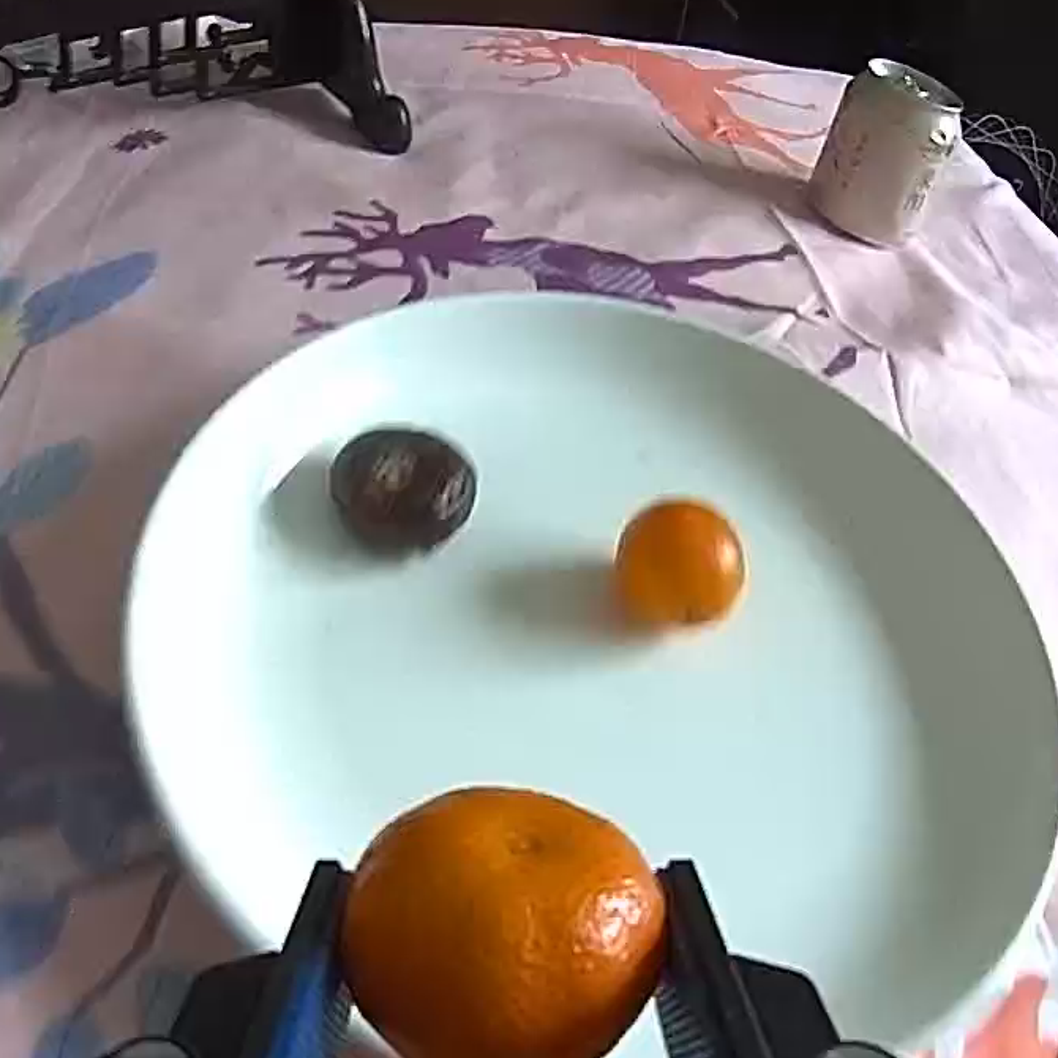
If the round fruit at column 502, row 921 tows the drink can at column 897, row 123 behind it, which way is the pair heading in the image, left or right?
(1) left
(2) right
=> 1
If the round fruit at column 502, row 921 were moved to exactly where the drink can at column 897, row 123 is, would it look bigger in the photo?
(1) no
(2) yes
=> 1
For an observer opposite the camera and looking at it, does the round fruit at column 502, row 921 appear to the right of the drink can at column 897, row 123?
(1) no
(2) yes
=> 2
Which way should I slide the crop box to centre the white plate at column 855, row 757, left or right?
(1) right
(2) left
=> 1
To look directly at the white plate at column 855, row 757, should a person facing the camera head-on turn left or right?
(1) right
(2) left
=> 2
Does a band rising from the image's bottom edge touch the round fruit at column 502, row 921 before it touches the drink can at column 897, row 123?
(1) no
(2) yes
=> 2
